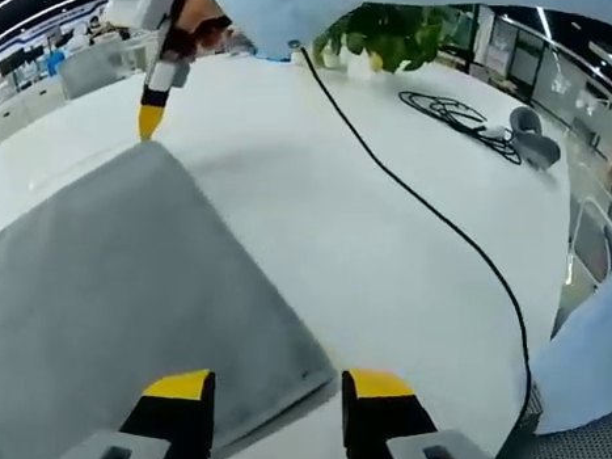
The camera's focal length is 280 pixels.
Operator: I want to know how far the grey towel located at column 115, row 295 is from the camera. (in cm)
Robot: Looks like 17.5cm.
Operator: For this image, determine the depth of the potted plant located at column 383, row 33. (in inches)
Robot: That's 19.3in.
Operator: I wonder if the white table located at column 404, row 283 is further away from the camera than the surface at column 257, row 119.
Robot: No.
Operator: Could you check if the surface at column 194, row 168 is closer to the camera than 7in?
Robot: No.
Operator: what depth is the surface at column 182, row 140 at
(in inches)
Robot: It's 14.0in away.
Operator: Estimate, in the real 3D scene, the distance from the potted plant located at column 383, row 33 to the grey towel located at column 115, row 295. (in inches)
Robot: Best guess: 26.1in.
